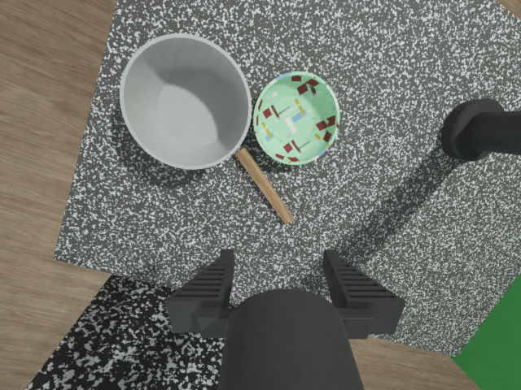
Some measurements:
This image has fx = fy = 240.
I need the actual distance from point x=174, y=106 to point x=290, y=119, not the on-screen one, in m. 0.15 meters
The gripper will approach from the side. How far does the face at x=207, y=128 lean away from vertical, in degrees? 90°
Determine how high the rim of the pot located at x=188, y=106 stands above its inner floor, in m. 0.06 meters
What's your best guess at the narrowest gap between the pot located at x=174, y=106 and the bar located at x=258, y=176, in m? 0.02 meters
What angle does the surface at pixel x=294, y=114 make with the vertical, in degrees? 90°
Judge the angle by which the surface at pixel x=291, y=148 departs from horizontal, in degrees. 31°
